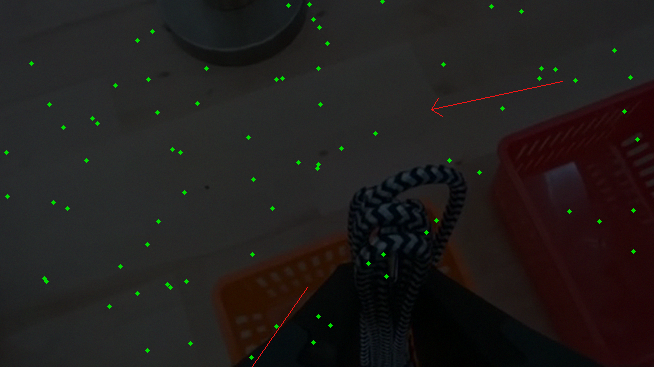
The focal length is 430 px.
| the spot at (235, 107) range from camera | 28 cm. |
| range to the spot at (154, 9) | 30 cm. |
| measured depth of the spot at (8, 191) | 27 cm. |
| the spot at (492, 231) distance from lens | 26 cm. |
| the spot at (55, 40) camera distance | 30 cm. |
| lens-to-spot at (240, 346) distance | 21 cm. |
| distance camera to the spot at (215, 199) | 27 cm. |
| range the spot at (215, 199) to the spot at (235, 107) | 6 cm. |
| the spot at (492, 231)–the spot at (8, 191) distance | 30 cm. |
